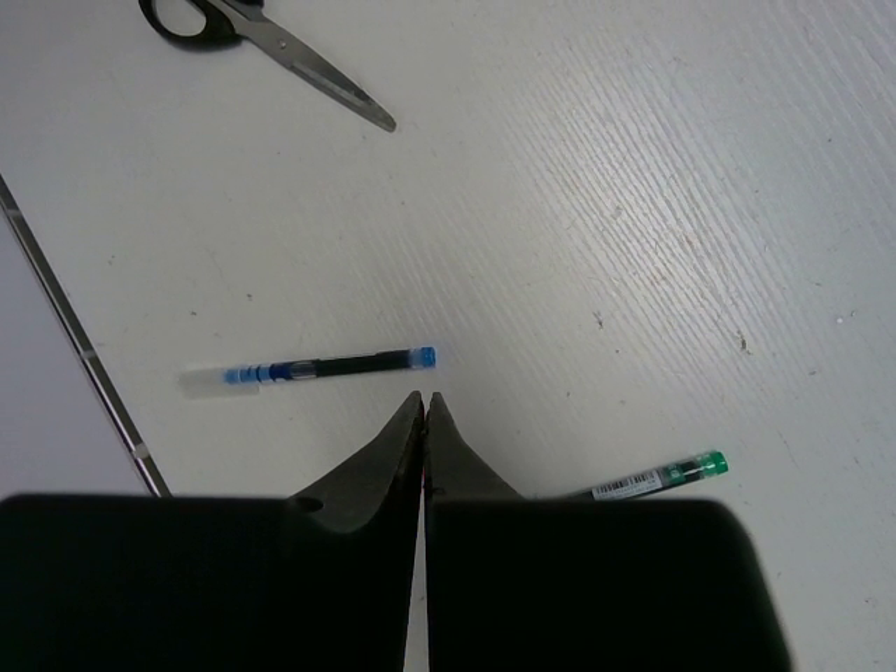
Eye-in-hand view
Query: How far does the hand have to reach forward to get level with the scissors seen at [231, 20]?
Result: 8.7 inches
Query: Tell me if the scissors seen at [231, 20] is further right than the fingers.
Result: nope
